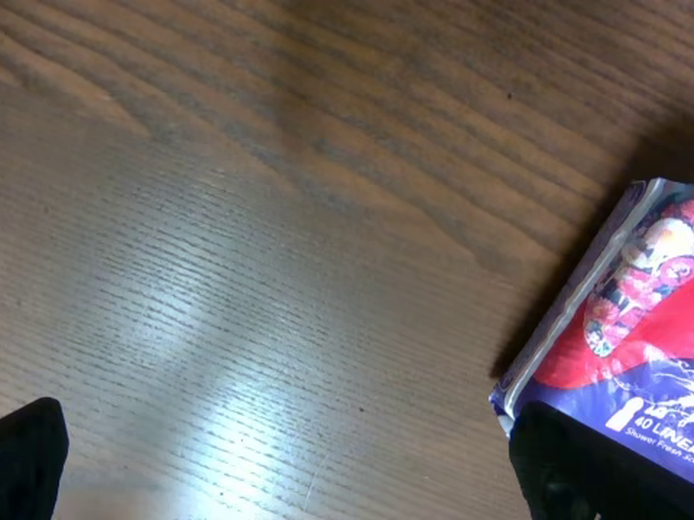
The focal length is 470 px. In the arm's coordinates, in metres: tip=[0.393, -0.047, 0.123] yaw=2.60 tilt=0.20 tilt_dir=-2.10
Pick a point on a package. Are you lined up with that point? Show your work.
Package: pixel (631, 360)
Going straight down, the gripper lands at: (284, 260)
Gap right in the picture: about 0.132 m
Gap up in the picture: about -0.023 m
Picture right, in the arm's axes = (cos(yaw), sin(yaw)) = (cos(2.60), sin(2.60)) = (-0.857, 0.516)
Picture up, in the arm's axes = (-sin(yaw), cos(yaw)) = (-0.516, -0.857)
Move = gap right * picture right + gap up * picture up = 0.132 * (-0.857, 0.516) + (-0.023) * (-0.516, -0.857) = (-0.101, 0.088) m
New position = tip + move = (0.393, -0.047) + (-0.101, 0.088) = (0.292, 0.041) m
Distance to move = sqrt((-0.101)^2 + 0.088^2) = 0.134 m
Lined up (within 0.02 m)? 0.134 >= 0.02, so no
